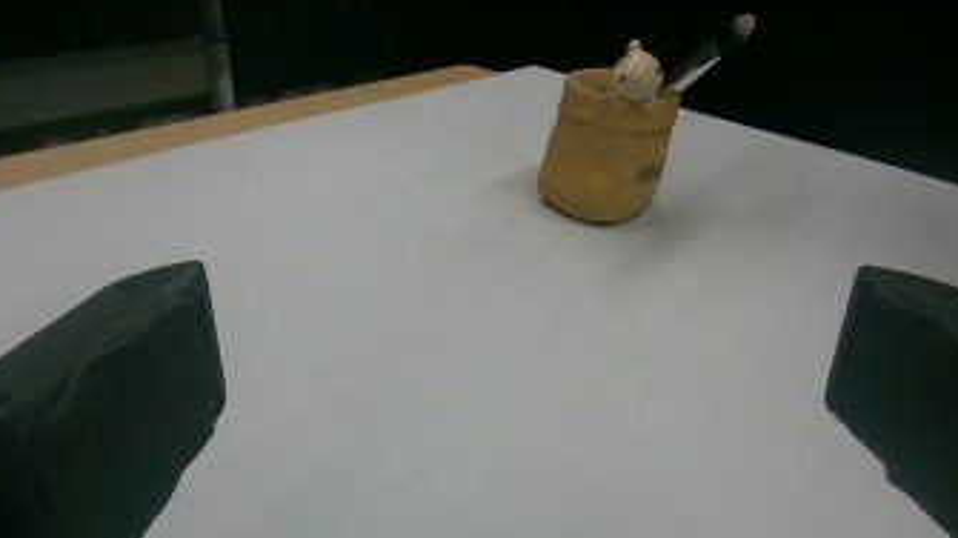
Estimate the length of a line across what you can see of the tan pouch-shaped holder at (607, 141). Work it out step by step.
Physical size ≈ 6.9 cm
Edge pixels: (553, 133), (660, 163)
Apparent size = √((660 − 553)² + (163 − 133)²) = 111 px
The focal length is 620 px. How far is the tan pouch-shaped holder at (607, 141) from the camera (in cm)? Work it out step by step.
Distance = focal length × physical size ÷ apparent size = 620 × 6.9 ÷ 111 = 38.5 cm
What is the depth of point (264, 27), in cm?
180.6
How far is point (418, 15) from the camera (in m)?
1.442
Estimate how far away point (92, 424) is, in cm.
6.2
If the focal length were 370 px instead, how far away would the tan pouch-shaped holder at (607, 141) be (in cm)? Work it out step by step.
Distance = focal length × physical size ÷ apparent size = 370 × 6.9 ÷ 111 = 23.0 cm
